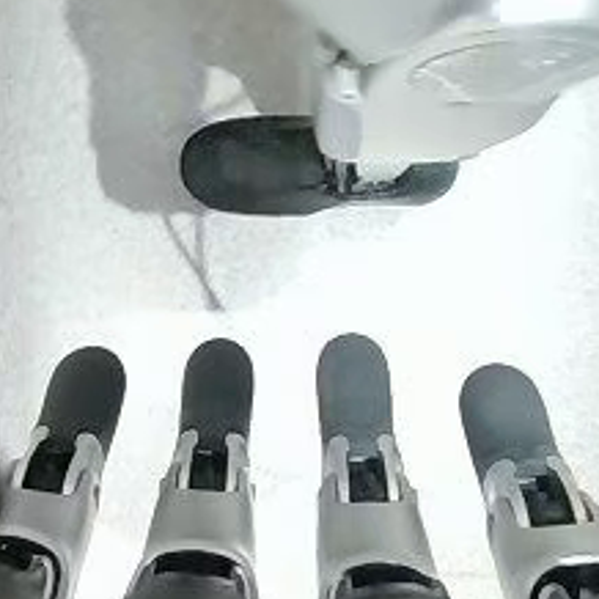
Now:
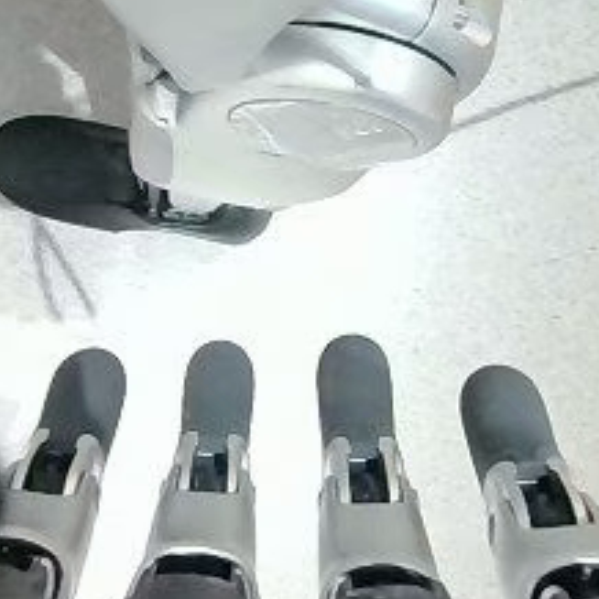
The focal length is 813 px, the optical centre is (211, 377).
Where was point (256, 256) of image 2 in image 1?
[439, 215]
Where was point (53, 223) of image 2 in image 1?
[249, 218]
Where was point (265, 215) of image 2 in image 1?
[451, 168]
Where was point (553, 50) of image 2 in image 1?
out of view
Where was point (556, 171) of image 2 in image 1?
out of view
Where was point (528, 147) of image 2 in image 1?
out of view
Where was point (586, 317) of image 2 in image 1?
out of view
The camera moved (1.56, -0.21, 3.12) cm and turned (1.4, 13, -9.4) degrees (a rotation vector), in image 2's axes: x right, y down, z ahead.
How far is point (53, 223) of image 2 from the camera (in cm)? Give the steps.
Same point in image 1: (249, 218)
Lens distortion: small
Corrected for the turn = (249, 218) rotated by (-1.4, -13, 9.4) degrees = (88, 230)
Shift in x = 88 - 53 = 35 px
Pixels from centre = 88 - 211 = -123 px
Depth = (focal length * move right - pixels from centre * move ahead) / shift = (813 * 1.56 - (-123) * 3.12) / 35 = (1268.28 - (-383.76)) / 35 = 1652.04 / 35 = 47.2 cm
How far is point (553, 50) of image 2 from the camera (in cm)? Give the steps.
Same point in image 1: out of view, so can't triangulate
Depth by eye: about 50.9 cm
